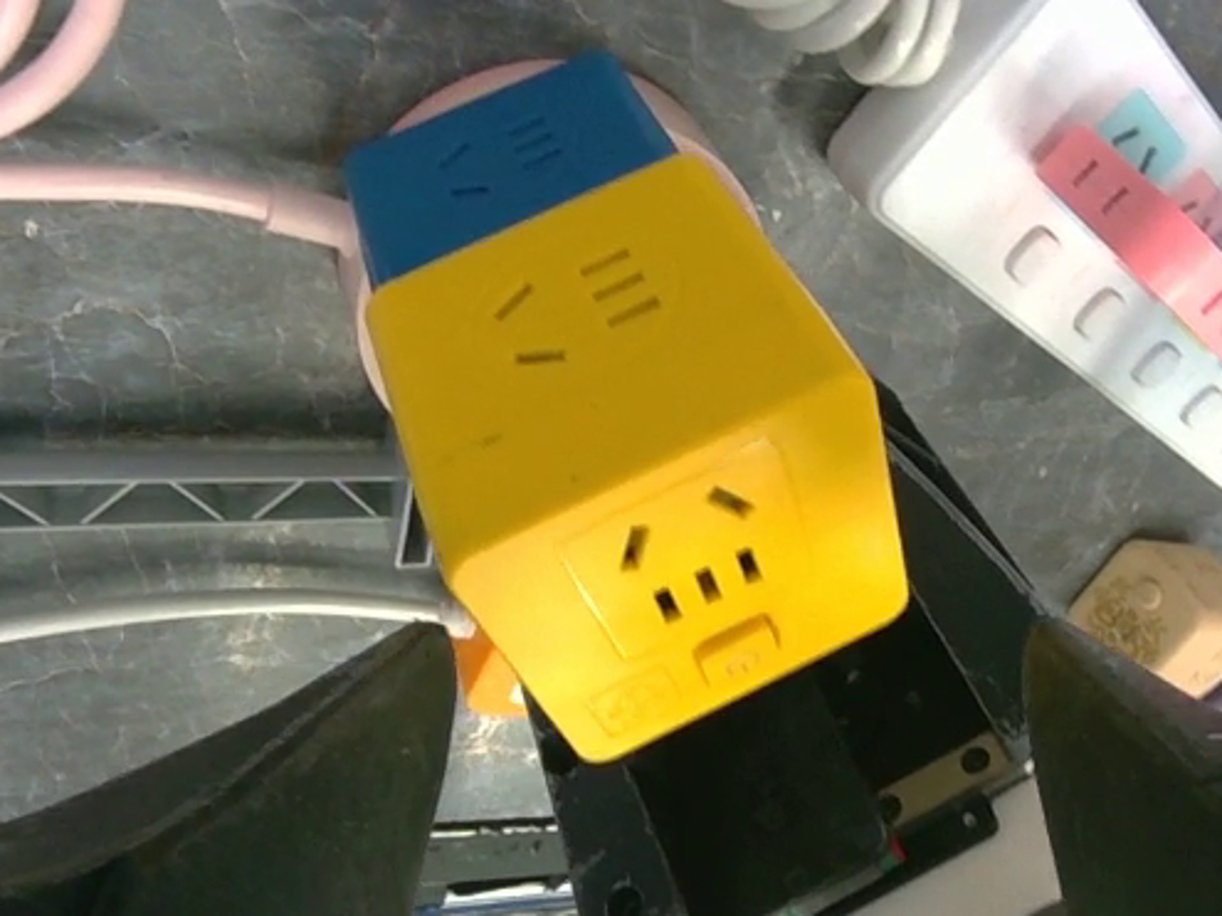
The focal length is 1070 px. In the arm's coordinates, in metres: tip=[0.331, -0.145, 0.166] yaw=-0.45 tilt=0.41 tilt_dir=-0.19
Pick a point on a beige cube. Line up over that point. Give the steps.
Beige cube: pixel (1163, 603)
Going straight down, the gripper lands at: (715, 608)
Error right in the picture: about 0.256 m
Error up in the picture: about -0.244 m
Picture right, in the arm's axes = (cos(yaw), sin(yaw)) = (cos(-0.45), sin(-0.45)) = (0.900, -0.435)
Picture up, in the arm's axes = (-sin(yaw), cos(yaw)) = (0.435, 0.900)
Move = error right * picture right + error up * picture up = 0.256 * (0.900, -0.435) + (-0.244) * (0.435, 0.900) = (0.124, -0.331) m
New position = tip + move = (0.331, -0.145) + (0.124, -0.331) = (0.455, -0.476) m
Distance to move = sqrt(0.124^2 + (-0.331)^2) = 0.353 m
Lined up before the move (within 0.02 m)? 0.353 >= 0.02, so no
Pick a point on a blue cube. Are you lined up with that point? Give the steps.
Blue cube: pixel (450, 181)
Going straight down, the gripper lands at: (715, 608)
Error right in the picture: about -0.014 m
Error up in the picture: about 0.023 m
Picture right, in the arm's axes = (cos(yaw), sin(yaw)) = (cos(-0.45), sin(-0.45)) = (0.900, -0.435)
Picture up, in the arm's axes = (-sin(yaw), cos(yaw)) = (0.435, 0.900)
Move = error right * picture right + error up * picture up = -0.014 * (0.900, -0.435) + 0.023 * (0.435, 0.900) = (-0.003, 0.027) m
New position = tip + move = (0.331, -0.145) + (-0.003, 0.027) = (0.328, -0.118) m
Distance to move = sqrt((-0.003)^2 + 0.027^2) = 0.027 m
Lined up (within 0.02 m)? 0.027 >= 0.02, so no
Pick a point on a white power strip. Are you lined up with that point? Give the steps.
White power strip: pixel (1060, 60)
Going straight down, the gripper lands at: (715, 608)
Error right in the picture: about 0.136 m
Error up in the picture: about 0.015 m
Picture right, in the arm's axes = (cos(yaw), sin(yaw)) = (cos(-0.45), sin(-0.45)) = (0.900, -0.435)
Picture up, in the arm's axes = (-sin(yaw), cos(yaw)) = (0.435, 0.900)
Move = error right * picture right + error up * picture up = 0.136 * (0.900, -0.435) + 0.015 * (0.435, 0.900) = (0.129, -0.046) m
New position = tip + move = (0.331, -0.145) + (0.129, -0.046) = (0.460, -0.191) m
Distance to move = sqrt(0.129^2 + (-0.046)^2) = 0.137 m
Lined up (within 0.02 m)? 0.137 >= 0.02, so no
